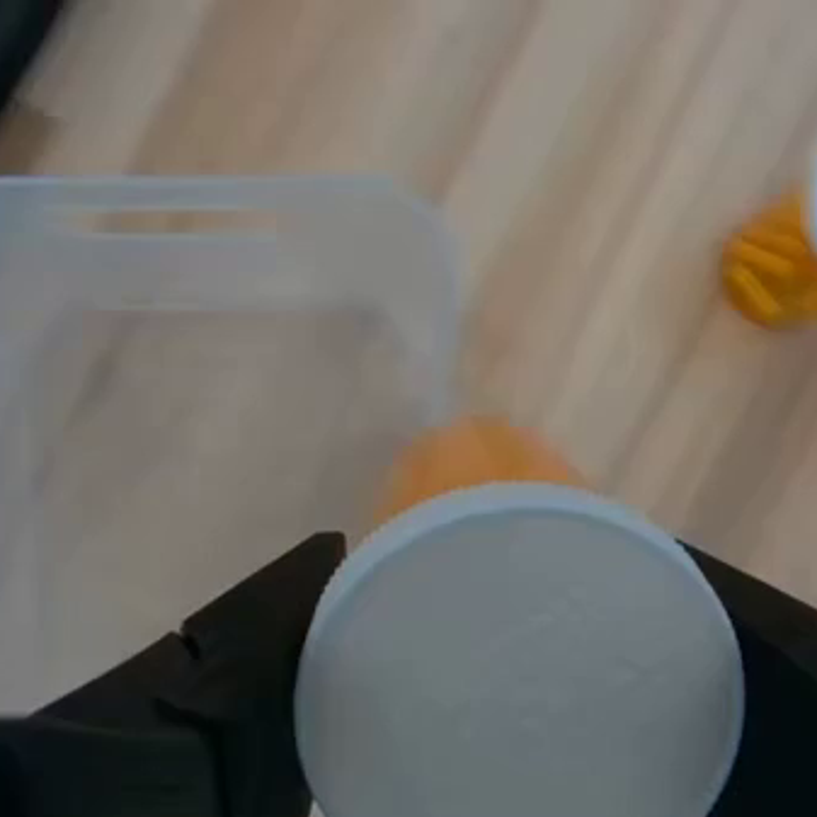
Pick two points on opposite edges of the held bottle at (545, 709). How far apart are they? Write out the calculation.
Actual size ≈ 4.4 cm
Edge pixels: (334, 579), (709, 810)
Size in the image = √((709 − 334)² + (810 − 579)²) = 440 px
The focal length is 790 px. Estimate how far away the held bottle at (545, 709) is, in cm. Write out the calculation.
Depth = focal length × actual size ÷ size in the image = 790 × 4.4 ÷ 440 = 7.9 cm
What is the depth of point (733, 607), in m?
0.08
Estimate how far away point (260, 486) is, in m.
0.24
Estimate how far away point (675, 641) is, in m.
0.08
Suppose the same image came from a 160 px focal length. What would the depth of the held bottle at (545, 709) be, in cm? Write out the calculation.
Depth = focal length × actual size ÷ size in the image = 160 × 4.4 ÷ 440 = 1.6 cm
